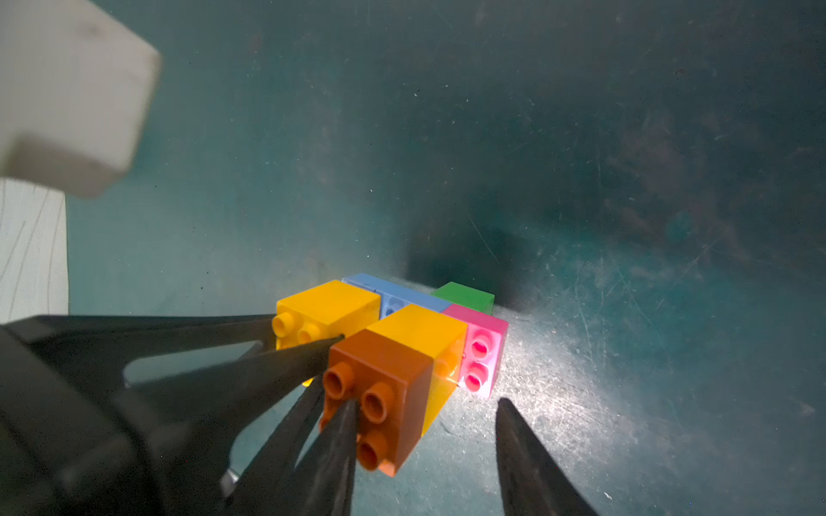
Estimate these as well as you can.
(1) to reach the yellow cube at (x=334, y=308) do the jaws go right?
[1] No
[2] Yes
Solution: [1] No
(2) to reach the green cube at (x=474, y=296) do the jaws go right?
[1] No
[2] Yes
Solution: [2] Yes
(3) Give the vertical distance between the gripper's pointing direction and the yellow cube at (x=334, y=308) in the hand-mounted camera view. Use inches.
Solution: up 0.7 inches
